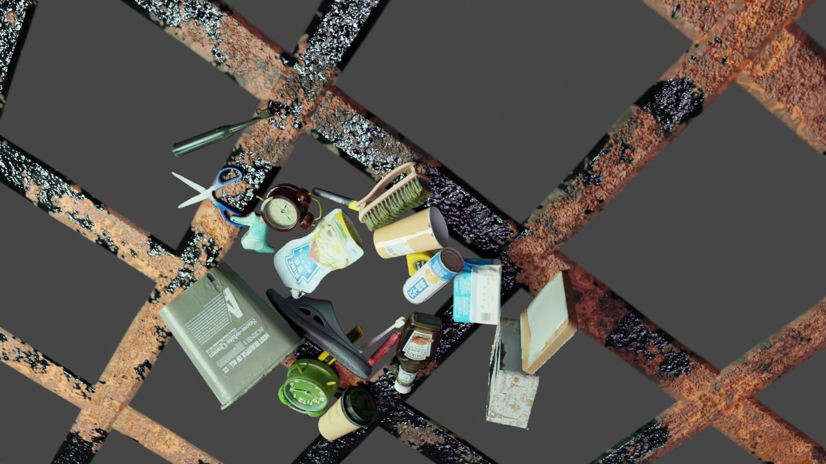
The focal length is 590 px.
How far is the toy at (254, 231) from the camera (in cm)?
115.5
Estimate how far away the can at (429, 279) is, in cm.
108.8
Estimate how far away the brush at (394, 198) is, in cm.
105.9
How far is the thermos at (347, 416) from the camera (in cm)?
131.0
